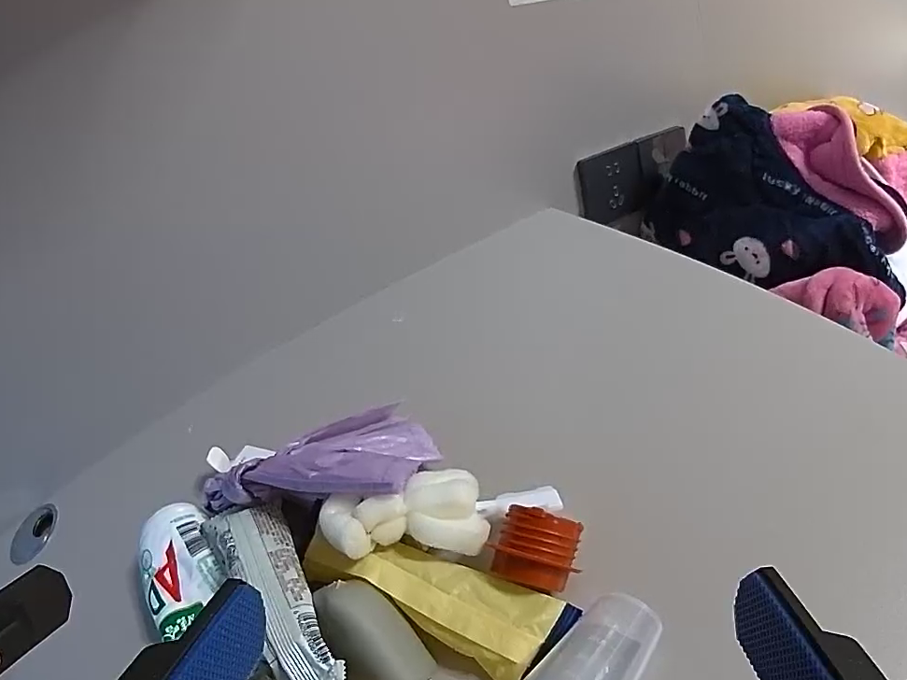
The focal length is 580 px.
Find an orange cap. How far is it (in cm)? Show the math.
Location: (536, 543)
Edge pixels: (495, 533), (573, 563)
Size in the image = sqrt((573 - 495)^2 + (563 - 533)^2) = 84 px
Real size: about 3.7 cm
Distance from the camera = focal length * real size / size in the image = 580 * 3.7 / 84 = 25.5 cm
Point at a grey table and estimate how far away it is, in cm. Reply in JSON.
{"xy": [686, 427], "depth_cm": 31.9}
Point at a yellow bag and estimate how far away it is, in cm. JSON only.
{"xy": [460, 599], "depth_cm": 23.8}
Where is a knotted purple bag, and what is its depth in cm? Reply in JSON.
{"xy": [332, 460], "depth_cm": 27.7}
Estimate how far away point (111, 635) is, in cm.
27.9
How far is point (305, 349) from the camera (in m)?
0.46
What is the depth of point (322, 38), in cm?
35.7
